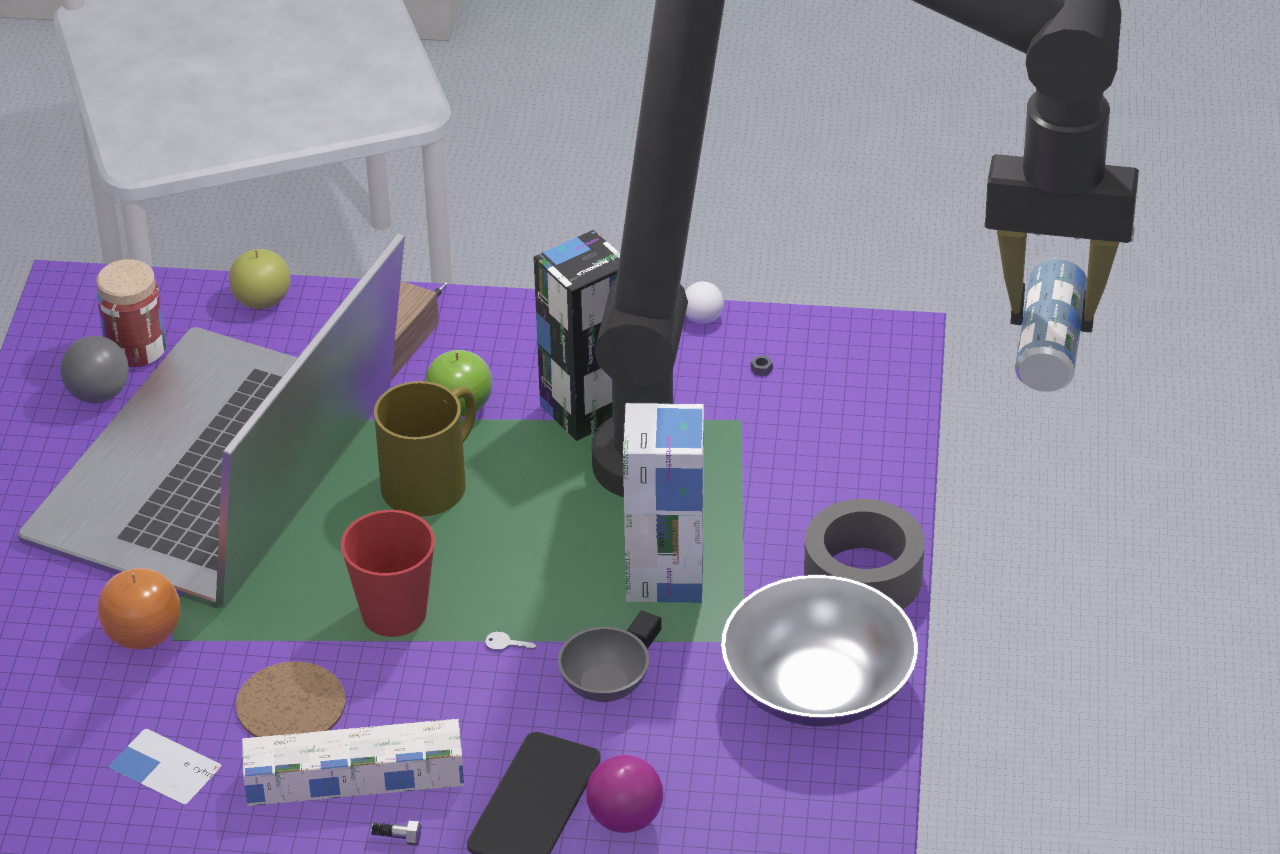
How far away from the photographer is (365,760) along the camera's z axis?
2.84 meters

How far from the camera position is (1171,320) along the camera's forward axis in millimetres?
4467

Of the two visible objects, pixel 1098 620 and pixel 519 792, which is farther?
pixel 1098 620

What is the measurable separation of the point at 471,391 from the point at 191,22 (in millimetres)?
1249

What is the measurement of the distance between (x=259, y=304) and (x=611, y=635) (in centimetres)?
59.6

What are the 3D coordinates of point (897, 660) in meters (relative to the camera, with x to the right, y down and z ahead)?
(0.231, 0.210, 2.945)

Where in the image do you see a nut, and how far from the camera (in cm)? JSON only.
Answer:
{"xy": [761, 365], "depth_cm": 328.0}

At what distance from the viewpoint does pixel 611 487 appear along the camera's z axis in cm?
313.6

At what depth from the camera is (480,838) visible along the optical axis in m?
2.82

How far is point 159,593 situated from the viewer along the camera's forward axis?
116.72 inches

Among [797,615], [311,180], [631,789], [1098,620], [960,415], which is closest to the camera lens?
[631,789]

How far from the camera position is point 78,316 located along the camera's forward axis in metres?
3.35

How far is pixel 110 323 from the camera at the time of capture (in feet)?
10.66

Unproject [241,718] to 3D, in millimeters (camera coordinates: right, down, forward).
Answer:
(-356, 261, 2930)

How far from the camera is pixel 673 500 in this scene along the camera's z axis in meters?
2.95

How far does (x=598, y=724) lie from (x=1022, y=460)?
145.9 centimetres

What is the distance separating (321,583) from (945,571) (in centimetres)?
125.7
